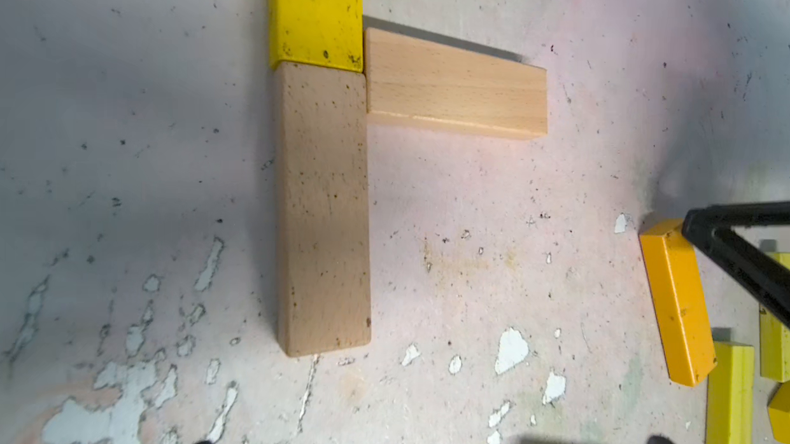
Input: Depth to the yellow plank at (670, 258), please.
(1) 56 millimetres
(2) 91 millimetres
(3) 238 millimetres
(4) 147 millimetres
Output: (3) 238 millimetres
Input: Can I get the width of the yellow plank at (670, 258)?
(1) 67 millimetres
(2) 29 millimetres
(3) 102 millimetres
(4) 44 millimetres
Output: (2) 29 millimetres
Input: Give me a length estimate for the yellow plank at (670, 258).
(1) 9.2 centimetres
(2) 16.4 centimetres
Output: (1) 9.2 centimetres
